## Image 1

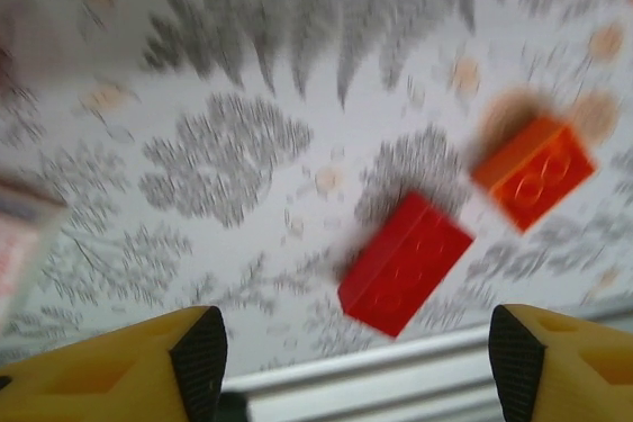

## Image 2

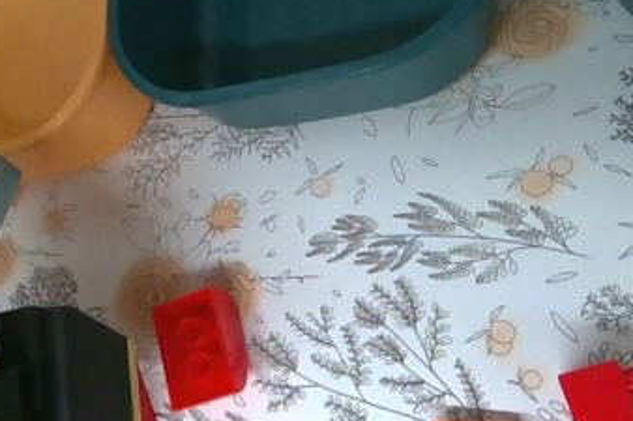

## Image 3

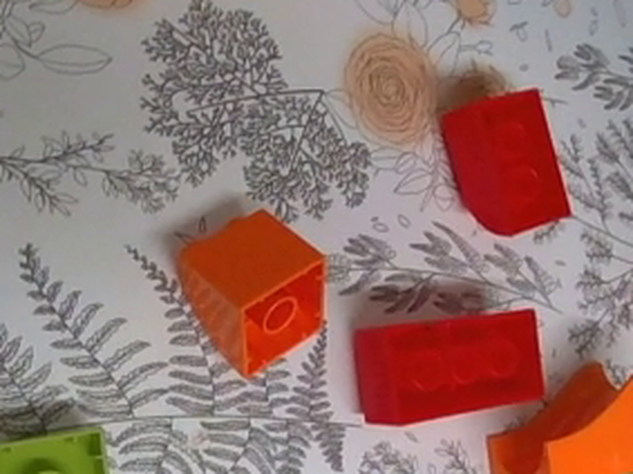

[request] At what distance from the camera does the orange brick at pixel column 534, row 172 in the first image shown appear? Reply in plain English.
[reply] From the lens, the orange brick at pixel column 534, row 172 in the first image shown is about 0.200 m away.
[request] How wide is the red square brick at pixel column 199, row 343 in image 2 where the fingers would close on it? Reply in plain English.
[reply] A gripper closing on the red square brick at pixel column 199, row 343 in image 2 needs an opening of about 0.037 m.
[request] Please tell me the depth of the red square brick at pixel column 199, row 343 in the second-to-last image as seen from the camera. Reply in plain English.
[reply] By my estimate, the red square brick at pixel column 199, row 343 in the second-to-last image is 0.315 m from the camera.
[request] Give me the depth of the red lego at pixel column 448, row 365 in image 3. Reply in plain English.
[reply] Measured from the camera, the red lego at pixel column 448, row 365 in image 3 is 0.285 m away.
